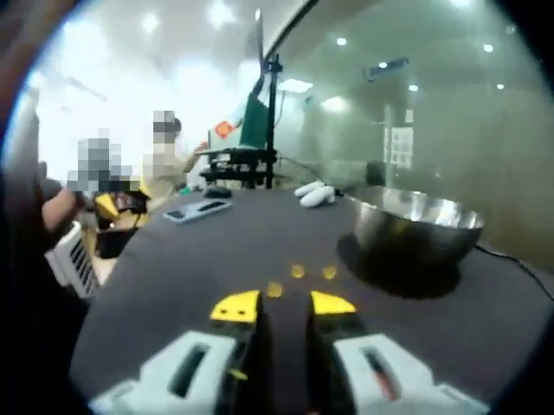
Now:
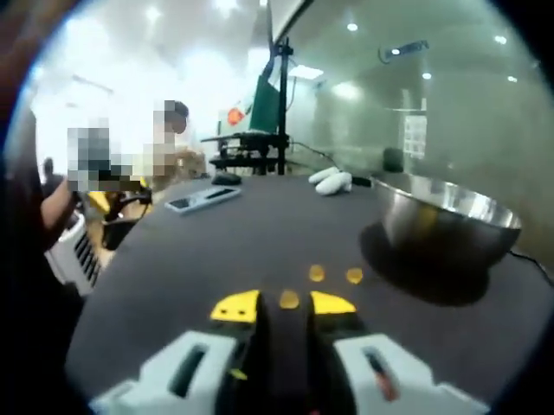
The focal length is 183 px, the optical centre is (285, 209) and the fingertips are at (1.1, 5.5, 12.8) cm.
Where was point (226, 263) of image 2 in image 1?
[221, 267]
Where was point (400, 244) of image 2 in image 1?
[369, 250]
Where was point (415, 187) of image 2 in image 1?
[385, 198]
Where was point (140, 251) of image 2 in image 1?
[143, 256]
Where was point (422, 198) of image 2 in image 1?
[388, 209]
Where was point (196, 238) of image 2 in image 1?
[194, 245]
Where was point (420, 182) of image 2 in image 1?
[390, 194]
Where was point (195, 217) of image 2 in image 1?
[191, 226]
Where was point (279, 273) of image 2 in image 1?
[266, 274]
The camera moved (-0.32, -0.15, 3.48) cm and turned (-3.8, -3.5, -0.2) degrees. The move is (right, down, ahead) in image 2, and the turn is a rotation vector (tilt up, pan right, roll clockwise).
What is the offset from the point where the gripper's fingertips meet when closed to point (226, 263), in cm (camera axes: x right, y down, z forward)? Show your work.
Match in image 1: (221, 267)
Lens distortion: too large to triangulate
Depth ≈ 18.0 cm
Right of the camera ≈ -6.2 cm
Down from the camera ≈ 5.7 cm
From the fingertips = (right, down, depth) - fingertips = (-6.2, 5.7, 18.0) - (1.1, 5.5, 12.8) = (-7.3, 0.2, 5.2) cm
Between the fingers? no
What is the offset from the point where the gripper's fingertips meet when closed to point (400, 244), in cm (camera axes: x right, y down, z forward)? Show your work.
Match in image 1: (369, 250)
Lens distortion: too large to triangulate
Depth ≈ 14.5 cm
Right of the camera ≈ 10.8 cm
Down from the camera ≈ 3.3 cm
From the fingertips = (right, down, depth) - fingertips = (10.8, 3.3, 14.5) - (1.1, 5.5, 12.8) = (9.7, -2.2, 1.7) cm
Between the fingers? no
